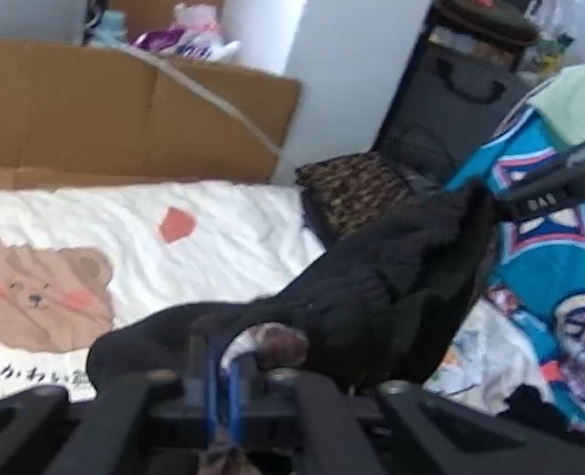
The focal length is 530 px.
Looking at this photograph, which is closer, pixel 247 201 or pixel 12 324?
pixel 12 324

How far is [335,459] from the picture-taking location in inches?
2.80

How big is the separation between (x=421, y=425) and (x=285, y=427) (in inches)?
1.08

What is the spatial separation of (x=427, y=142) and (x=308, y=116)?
40.6cm

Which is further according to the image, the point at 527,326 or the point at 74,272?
the point at 527,326

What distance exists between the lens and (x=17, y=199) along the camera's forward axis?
0.677 m

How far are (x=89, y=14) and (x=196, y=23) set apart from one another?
0.682 feet

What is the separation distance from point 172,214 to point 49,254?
0.662 ft

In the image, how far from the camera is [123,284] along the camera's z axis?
2.066 feet

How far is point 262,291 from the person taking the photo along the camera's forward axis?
0.698 m

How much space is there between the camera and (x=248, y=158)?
865 millimetres

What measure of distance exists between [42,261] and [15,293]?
6.4 cm

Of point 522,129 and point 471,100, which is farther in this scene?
point 471,100

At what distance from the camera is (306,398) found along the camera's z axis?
0.095m

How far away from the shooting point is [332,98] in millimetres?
855

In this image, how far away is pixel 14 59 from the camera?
2.155 ft

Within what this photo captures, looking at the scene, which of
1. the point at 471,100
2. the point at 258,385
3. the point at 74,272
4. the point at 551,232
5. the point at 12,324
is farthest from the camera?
the point at 471,100

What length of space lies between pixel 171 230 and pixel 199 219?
5.3 cm

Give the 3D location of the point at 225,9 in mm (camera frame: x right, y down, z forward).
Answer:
(-131, -485, 1030)

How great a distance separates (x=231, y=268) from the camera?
712 mm

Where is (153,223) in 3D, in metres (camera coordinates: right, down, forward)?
(-0.199, -0.020, 0.731)

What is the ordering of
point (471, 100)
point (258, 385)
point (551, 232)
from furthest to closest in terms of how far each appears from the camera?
point (471, 100), point (551, 232), point (258, 385)

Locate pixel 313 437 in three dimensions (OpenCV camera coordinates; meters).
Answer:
(0.004, 0.031, 0.078)
